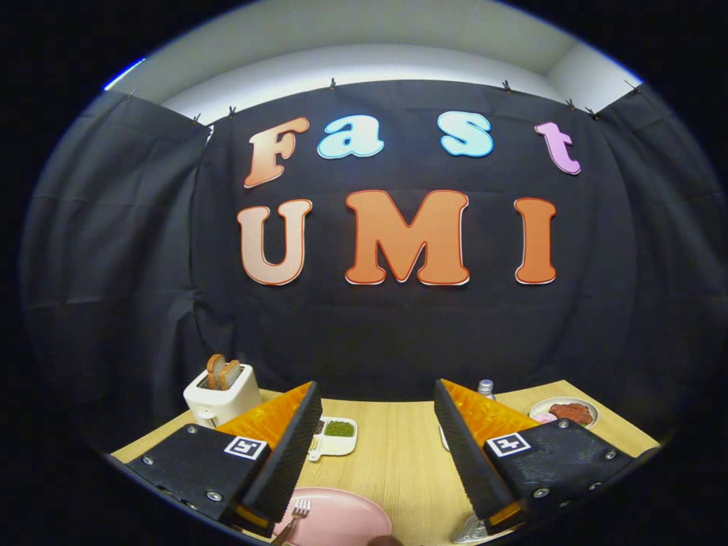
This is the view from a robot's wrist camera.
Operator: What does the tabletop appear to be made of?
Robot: It appears to be made of light-coloured wood.
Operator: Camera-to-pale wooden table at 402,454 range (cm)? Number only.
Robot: 37.6
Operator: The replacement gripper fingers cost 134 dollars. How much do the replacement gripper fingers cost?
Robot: 134 dollars
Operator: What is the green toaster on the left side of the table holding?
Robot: The toaster is white; it holds bread.
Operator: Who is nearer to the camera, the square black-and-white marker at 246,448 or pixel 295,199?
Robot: square black-and-white marker at 246,448
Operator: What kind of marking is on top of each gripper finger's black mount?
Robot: Each has a square black-and-white printed tag.
